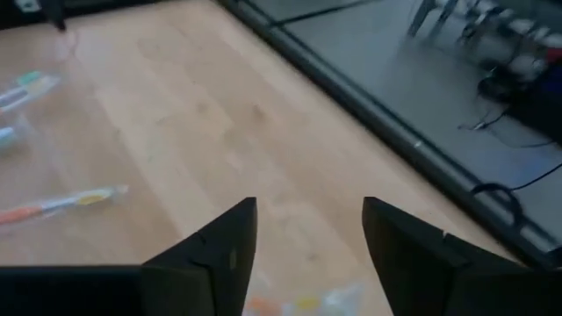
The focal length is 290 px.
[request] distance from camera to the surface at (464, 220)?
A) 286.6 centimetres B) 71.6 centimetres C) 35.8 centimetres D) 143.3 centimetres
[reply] C
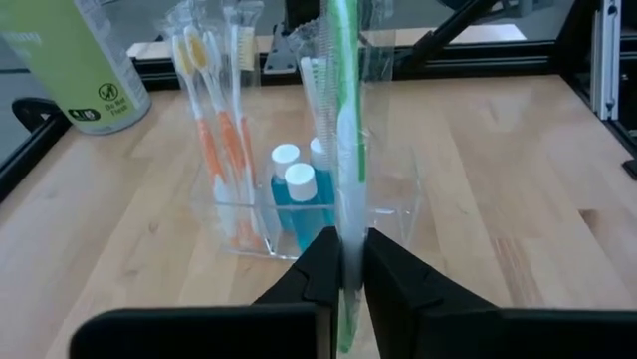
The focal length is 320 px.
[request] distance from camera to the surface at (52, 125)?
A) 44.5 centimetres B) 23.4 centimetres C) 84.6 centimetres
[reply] A
